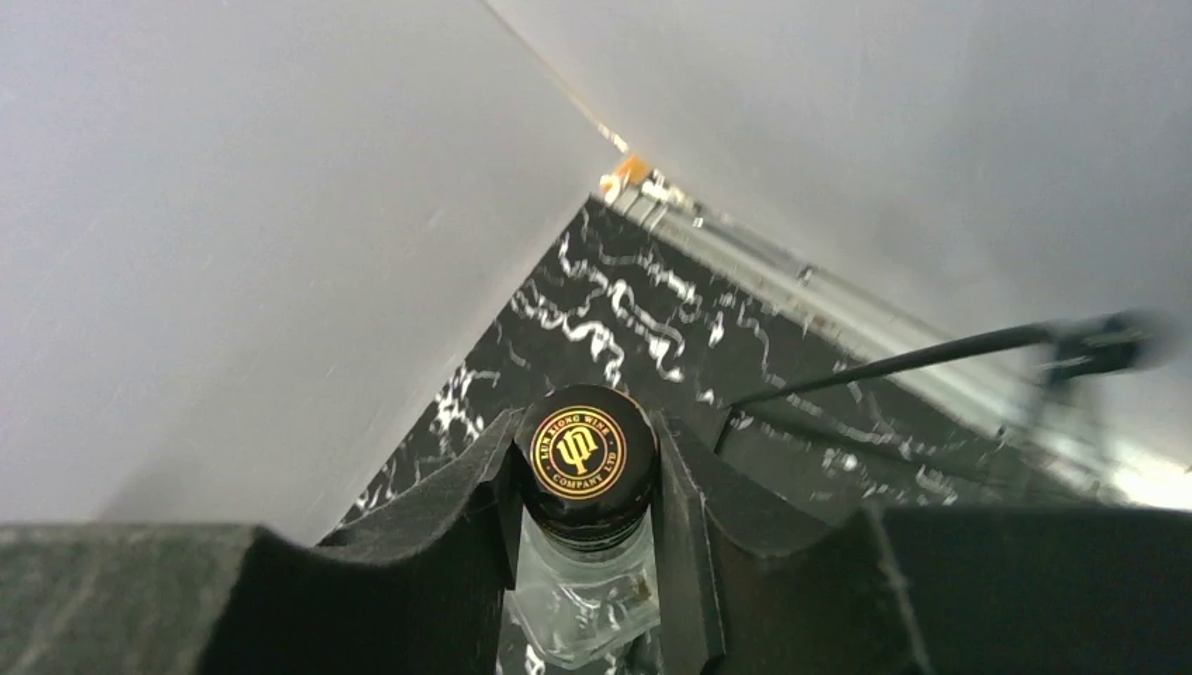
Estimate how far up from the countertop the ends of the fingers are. To bring its tips level with the countertop, the hand must descend 23.3cm.
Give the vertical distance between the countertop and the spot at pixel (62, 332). Measured up from the countertop, the spot at pixel (62, 332) is at 27.7cm.
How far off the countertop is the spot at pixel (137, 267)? The spot at pixel (137, 267) is 26.4cm above the countertop.
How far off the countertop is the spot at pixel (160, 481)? Relative to the countertop, the height of the spot at pixel (160, 481) is 15.8cm.
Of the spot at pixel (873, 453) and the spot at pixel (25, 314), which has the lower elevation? The one that's lower is the spot at pixel (873, 453).
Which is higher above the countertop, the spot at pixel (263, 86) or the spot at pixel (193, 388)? Of the spot at pixel (263, 86) and the spot at pixel (193, 388), the spot at pixel (263, 86) is higher.
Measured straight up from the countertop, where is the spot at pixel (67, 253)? The spot at pixel (67, 253) is 30.2cm above the countertop.
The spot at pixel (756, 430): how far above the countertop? The spot at pixel (756, 430) is 0.0cm above the countertop.
